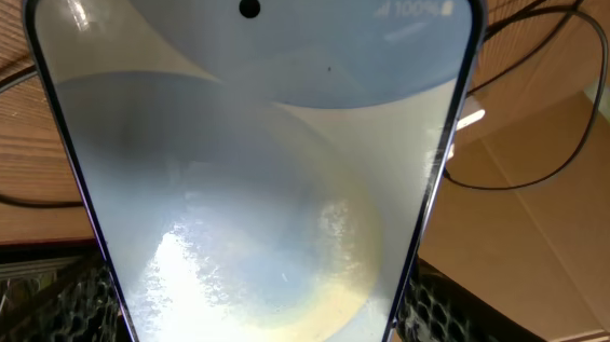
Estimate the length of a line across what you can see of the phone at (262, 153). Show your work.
Real span ~ 7.4 cm
Endpoints: (67, 152), (444, 154)
Span in pixels = sqrt((444 - 67)**2 + (154 - 152)**2) = 377 px
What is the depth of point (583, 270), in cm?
69.0
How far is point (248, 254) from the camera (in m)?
0.08
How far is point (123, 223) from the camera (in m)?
0.08
